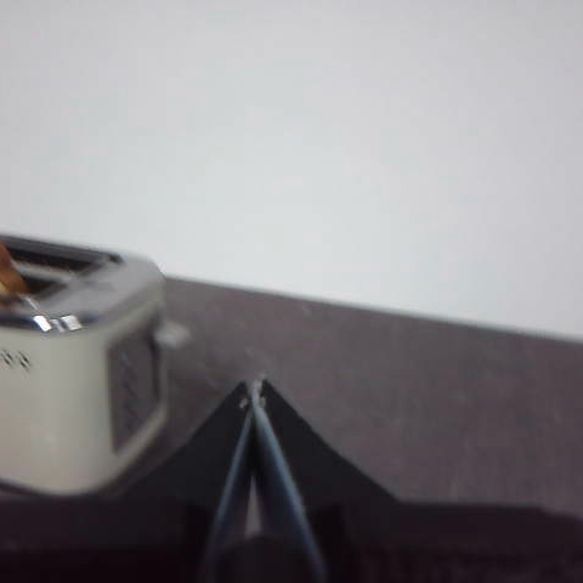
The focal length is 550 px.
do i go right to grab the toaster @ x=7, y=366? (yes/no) No.
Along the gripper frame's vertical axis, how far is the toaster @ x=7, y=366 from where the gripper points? 12.4 centimeters down.
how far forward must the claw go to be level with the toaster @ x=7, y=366 24.7 centimeters.
